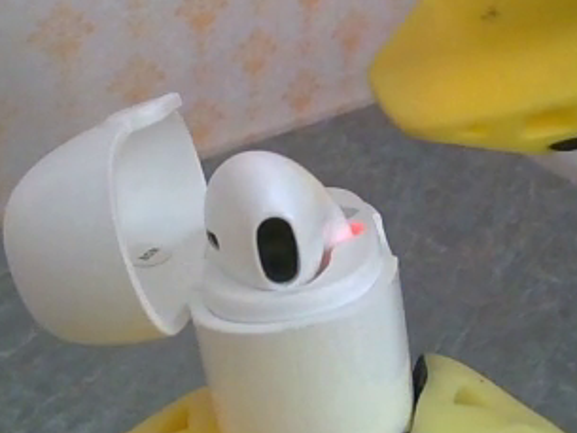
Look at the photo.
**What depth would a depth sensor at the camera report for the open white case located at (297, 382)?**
66 mm.

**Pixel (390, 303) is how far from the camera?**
70 mm.

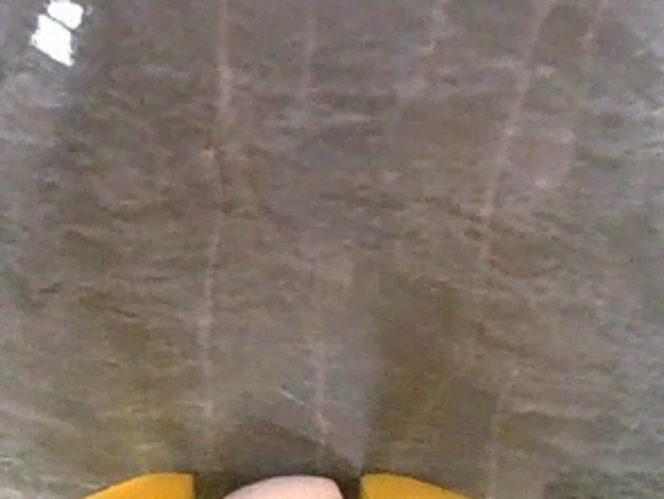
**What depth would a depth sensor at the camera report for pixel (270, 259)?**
76 mm.

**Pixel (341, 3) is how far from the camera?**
62 mm.

